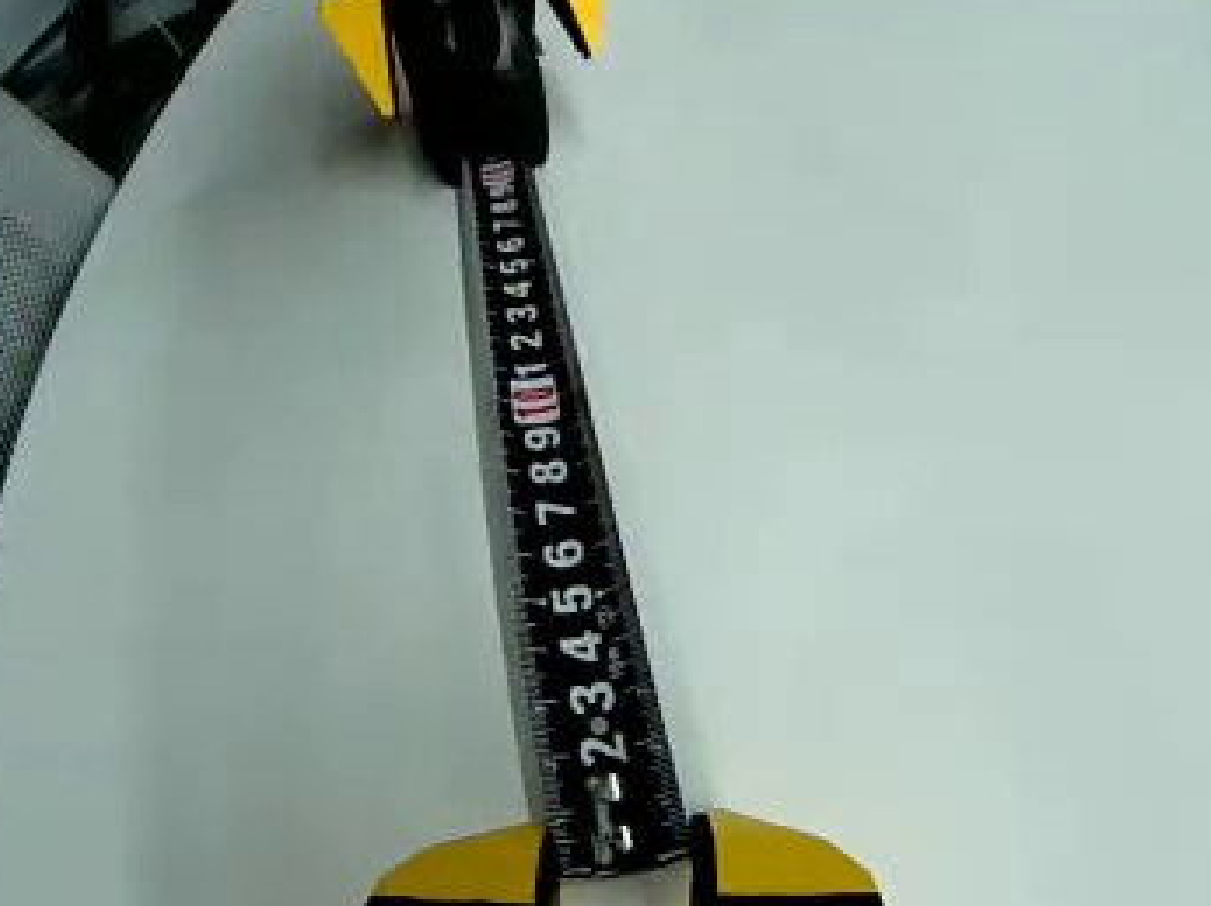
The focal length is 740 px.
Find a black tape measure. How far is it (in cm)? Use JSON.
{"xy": [614, 816], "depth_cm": 11.4}
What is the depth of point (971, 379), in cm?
17.4
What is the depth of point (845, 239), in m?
0.20
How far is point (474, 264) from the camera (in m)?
0.20
